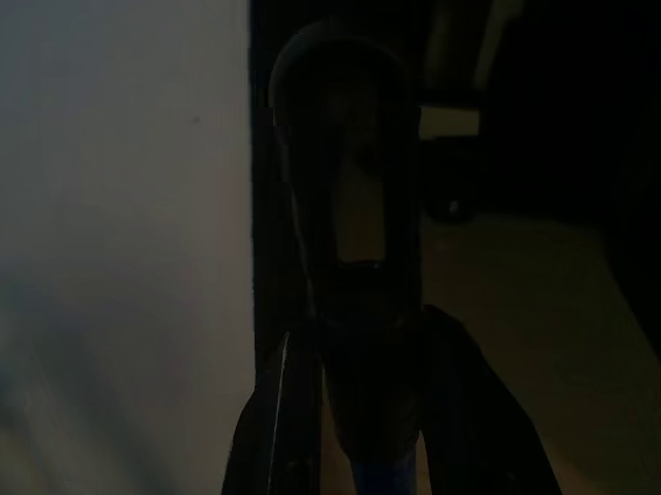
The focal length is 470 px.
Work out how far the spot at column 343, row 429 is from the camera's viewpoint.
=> Approximately 10.5 centimeters.
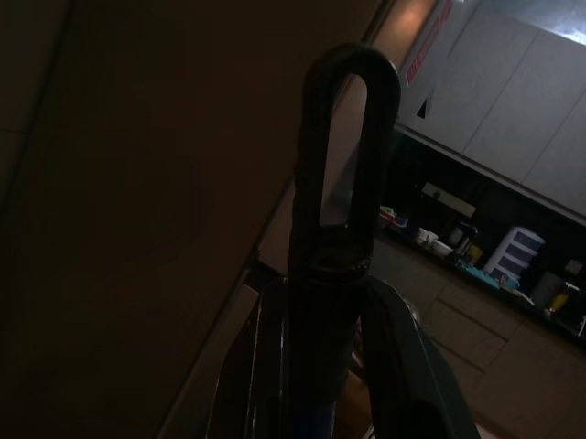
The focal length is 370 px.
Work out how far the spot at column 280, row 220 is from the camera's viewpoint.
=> Approximately 49.4 centimeters.
